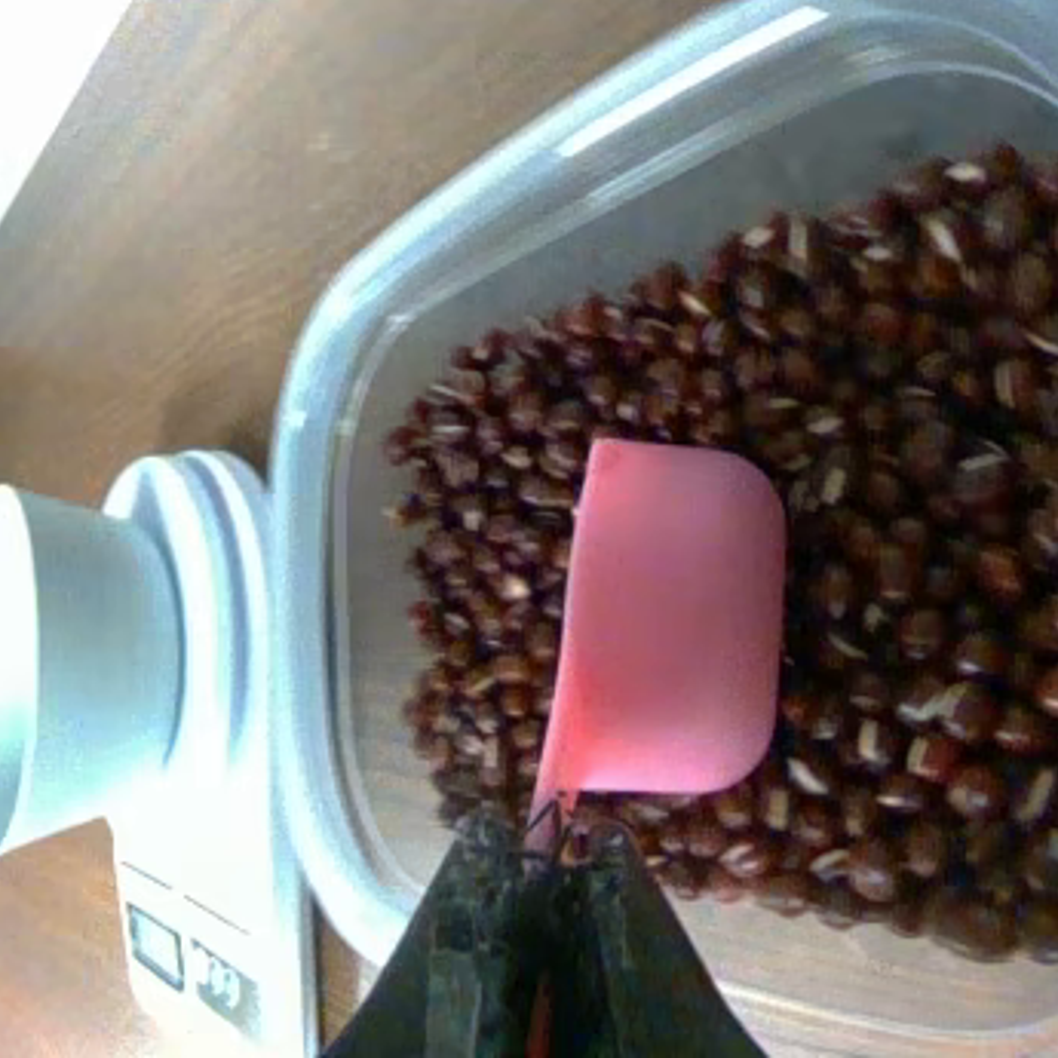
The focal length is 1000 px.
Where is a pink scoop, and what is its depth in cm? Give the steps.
Position in the image: (667, 694)
Endpoints: (649, 790), (700, 448)
Span in the image = sqrt((700 - 649)^2 + (790 - 448)^2) = 346 px
Actual span ≈ 4.4 cm
Depth = focal length * actual span / span in the image = 1000 * 4.4 / 346 = 12.7 cm
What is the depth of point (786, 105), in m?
0.11
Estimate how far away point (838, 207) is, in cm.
13.0
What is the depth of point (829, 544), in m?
0.13
